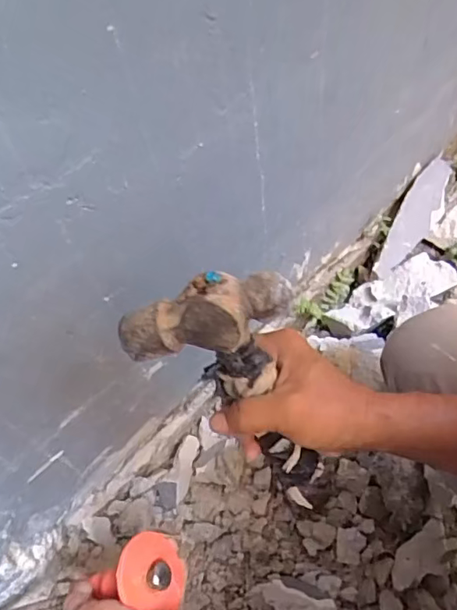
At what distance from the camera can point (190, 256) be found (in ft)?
1.79

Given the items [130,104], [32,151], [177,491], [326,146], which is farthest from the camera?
[177,491]

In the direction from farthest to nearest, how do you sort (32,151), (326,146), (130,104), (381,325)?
(381,325), (326,146), (130,104), (32,151)

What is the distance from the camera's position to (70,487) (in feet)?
2.17

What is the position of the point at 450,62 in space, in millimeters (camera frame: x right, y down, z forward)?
(306, -334, 728)

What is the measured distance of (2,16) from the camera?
0.28 meters

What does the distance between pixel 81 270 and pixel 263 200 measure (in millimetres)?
230

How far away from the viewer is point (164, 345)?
370 mm

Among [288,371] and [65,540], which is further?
[65,540]

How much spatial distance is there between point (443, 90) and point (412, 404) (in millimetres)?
563

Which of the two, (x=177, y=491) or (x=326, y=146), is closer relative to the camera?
(x=326, y=146)

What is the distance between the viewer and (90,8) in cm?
31.6

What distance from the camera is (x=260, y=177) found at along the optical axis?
555 millimetres

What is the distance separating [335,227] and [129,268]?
1.323 ft

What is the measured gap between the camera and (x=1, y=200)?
350 millimetres

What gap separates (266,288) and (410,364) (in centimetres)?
25.0

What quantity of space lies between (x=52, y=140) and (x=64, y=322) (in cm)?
16.9

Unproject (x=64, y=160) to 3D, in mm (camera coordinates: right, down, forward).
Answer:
(-109, -96, 366)

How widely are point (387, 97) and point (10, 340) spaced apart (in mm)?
536

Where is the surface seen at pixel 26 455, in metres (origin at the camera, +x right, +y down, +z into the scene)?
(-0.199, 0.149, 0.543)

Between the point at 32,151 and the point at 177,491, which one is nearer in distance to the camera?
the point at 32,151

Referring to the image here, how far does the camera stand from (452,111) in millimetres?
858

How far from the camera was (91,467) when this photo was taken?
669mm
